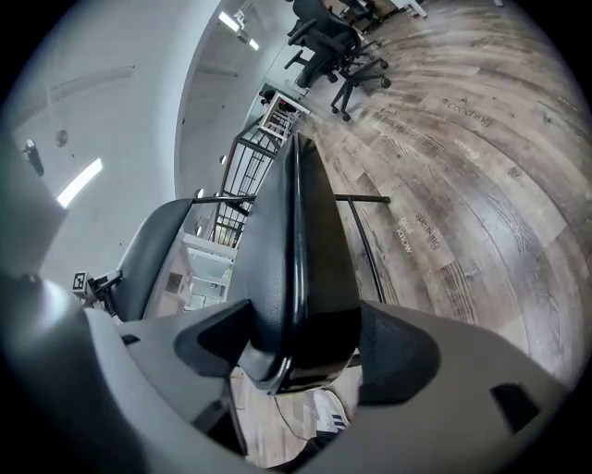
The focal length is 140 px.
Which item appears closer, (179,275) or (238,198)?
(238,198)

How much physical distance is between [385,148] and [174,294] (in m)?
1.256

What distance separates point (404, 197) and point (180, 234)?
1021 mm

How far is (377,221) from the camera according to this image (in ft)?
1.516

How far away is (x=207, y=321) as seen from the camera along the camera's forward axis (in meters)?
0.052

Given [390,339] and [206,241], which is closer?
[390,339]

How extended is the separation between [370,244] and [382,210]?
0.434 feet

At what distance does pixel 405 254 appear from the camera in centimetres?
34.2

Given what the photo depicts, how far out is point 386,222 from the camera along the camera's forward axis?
0.431 m

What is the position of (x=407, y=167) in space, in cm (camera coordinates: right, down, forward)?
(39.9, -23.8, 39.9)

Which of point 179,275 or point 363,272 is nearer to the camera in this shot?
point 363,272

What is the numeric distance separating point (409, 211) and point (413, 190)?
7.6 centimetres

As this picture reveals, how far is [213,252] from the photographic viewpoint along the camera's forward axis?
71.4 cm

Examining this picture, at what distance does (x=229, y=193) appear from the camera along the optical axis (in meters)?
3.154

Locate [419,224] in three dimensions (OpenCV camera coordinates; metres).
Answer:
(0.353, -0.025, 0.326)

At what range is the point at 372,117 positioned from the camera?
0.634m

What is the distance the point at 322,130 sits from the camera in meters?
1.277

